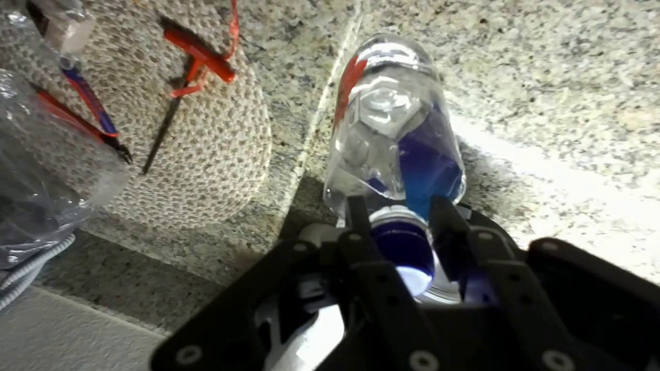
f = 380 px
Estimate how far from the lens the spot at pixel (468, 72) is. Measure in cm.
~46.9cm

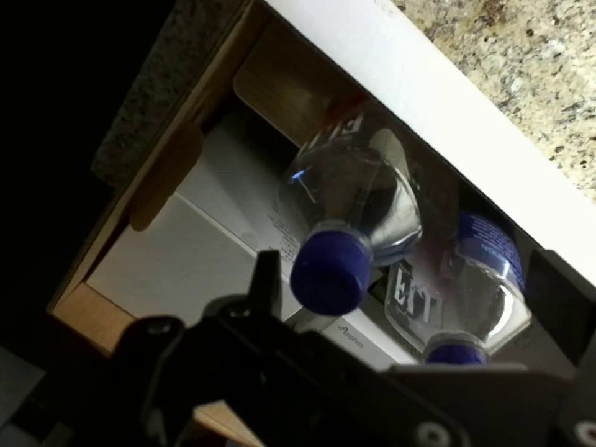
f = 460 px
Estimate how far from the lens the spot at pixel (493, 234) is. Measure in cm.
~24.5cm

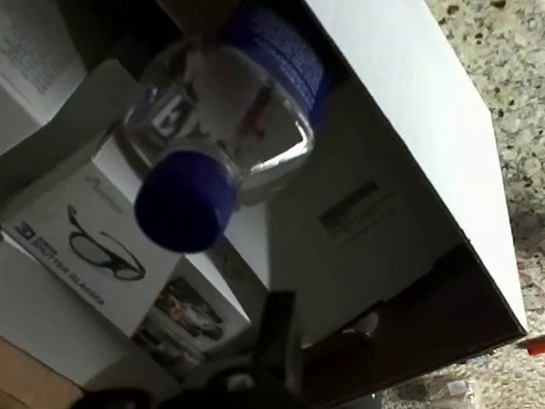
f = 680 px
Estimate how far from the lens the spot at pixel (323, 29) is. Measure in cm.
~27.2cm

